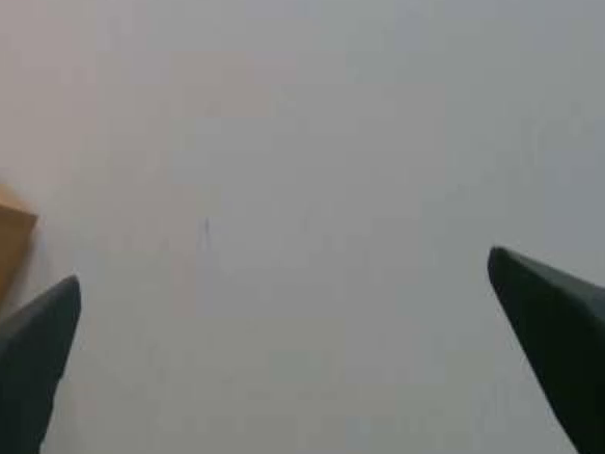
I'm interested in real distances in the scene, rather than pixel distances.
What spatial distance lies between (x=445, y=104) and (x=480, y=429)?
0.962 ft

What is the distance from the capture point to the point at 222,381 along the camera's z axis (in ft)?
1.964

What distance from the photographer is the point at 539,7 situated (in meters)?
0.646

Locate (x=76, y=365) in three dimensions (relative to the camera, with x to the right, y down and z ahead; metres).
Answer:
(-0.275, 0.126, 0.584)

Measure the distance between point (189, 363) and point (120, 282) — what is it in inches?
4.39

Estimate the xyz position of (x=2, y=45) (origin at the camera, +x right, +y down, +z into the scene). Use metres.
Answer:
(-0.379, -0.173, 0.597)

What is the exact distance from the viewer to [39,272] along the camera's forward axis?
1.919ft

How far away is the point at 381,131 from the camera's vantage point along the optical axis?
0.628m

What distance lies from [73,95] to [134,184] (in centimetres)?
11.6

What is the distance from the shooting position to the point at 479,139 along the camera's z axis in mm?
635

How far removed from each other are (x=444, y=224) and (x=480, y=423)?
180 mm

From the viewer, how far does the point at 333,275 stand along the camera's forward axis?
2.018 ft

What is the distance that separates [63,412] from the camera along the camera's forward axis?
1.905 ft

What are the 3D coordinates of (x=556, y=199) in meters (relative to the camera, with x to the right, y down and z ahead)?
(0.300, -0.024, 0.637)

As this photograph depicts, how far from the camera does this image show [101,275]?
593mm

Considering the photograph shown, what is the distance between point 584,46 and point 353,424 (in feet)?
1.444

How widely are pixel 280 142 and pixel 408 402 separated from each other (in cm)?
27.8

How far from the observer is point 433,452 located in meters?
0.614
